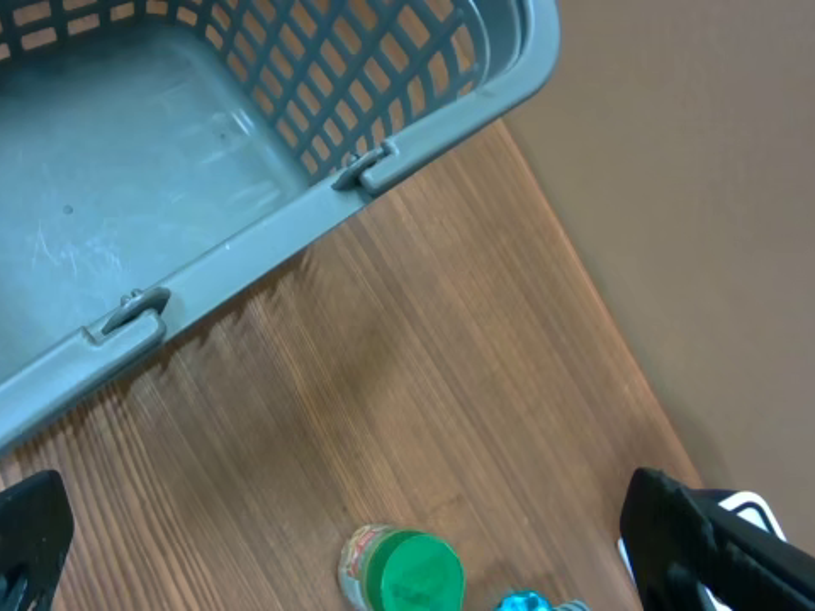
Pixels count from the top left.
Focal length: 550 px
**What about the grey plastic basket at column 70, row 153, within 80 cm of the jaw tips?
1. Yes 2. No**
1

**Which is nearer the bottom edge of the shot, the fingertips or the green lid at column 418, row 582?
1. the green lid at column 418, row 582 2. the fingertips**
1

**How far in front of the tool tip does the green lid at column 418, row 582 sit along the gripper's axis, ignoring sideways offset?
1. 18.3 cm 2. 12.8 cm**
1

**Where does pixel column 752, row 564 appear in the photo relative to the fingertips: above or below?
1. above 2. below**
2

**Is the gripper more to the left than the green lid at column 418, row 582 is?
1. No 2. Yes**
2

